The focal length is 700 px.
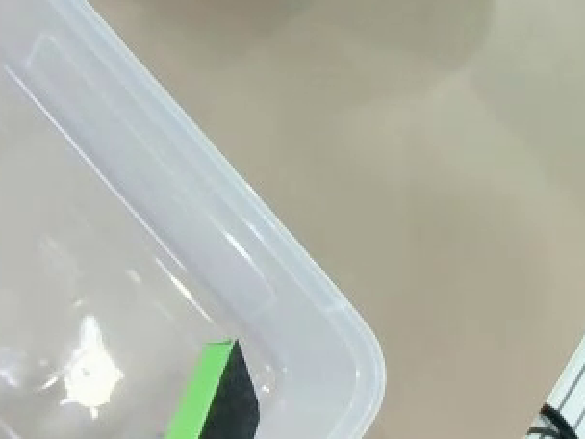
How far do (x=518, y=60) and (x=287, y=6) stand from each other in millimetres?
215

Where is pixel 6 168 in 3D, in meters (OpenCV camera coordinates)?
(-0.169, -0.027, 0.389)

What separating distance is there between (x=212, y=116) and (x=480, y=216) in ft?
0.70

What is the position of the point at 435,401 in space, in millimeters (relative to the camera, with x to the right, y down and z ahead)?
(96, 127, 464)

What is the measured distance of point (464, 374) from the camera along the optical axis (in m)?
0.48

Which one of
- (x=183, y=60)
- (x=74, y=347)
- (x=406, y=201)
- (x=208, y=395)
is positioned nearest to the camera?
(x=208, y=395)

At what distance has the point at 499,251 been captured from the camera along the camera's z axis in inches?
20.28

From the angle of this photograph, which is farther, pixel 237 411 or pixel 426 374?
pixel 426 374

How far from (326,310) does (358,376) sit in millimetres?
38

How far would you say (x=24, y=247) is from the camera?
385 millimetres

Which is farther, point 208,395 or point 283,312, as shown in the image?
point 283,312

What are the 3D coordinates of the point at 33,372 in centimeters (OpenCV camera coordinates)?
(-14.7, 8.8, 37.2)

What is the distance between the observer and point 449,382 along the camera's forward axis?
47.2cm

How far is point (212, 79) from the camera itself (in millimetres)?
454

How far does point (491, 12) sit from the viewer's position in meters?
0.57

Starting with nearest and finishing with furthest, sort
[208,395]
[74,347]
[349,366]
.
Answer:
1. [208,395]
2. [349,366]
3. [74,347]

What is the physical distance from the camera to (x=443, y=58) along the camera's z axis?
0.54m

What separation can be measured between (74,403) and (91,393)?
12 mm

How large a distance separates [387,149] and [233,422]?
0.38m

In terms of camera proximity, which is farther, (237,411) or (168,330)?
(168,330)

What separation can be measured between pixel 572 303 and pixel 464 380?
0.415ft

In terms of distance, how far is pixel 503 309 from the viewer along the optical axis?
504mm

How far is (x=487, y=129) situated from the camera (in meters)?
0.54
